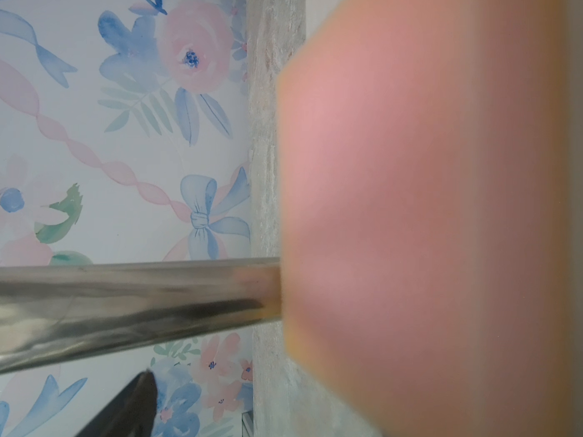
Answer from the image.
I want the depth gap: how far behind the point at 146,421 is the point at 251,155? Report lengths in inches. 14.5
What's the range from the camera to the point at 62,211? Report lengths in inches. 14.8
How far away from the viewer does the point at 94,235 sit? Report lengths in inches. 15.5
How far is the point at 227,130 from where the picture was taken? Report lengths in inches. 19.3
